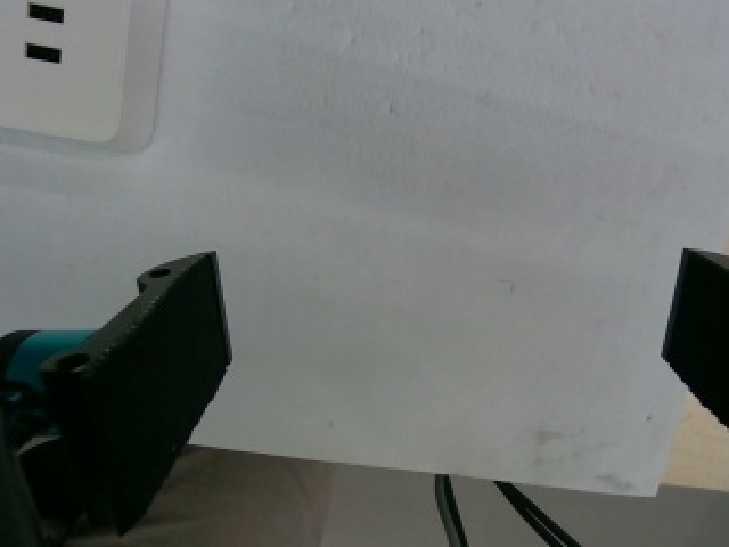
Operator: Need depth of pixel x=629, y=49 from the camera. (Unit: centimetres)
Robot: ~21.4 centimetres.
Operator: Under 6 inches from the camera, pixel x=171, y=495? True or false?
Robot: False.
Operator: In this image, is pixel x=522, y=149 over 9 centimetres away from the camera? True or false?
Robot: True.
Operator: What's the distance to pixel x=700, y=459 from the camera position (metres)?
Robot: ~0.260 metres.
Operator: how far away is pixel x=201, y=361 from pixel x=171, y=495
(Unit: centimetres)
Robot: ~33.8 centimetres.
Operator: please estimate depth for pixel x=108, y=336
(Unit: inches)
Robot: ~2.8 inches.
